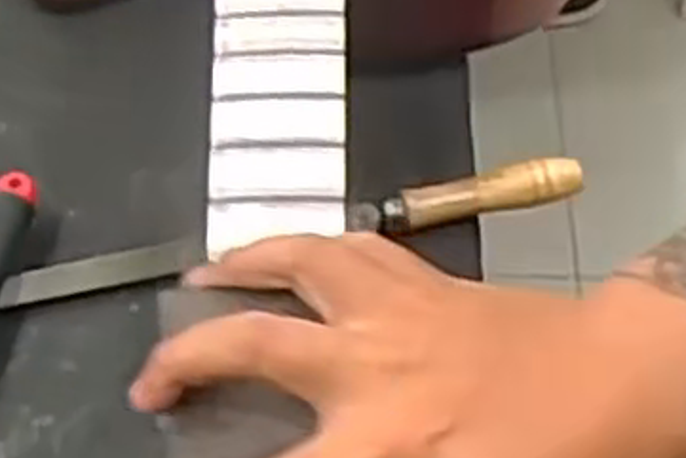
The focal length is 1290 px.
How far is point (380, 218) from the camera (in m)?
0.571
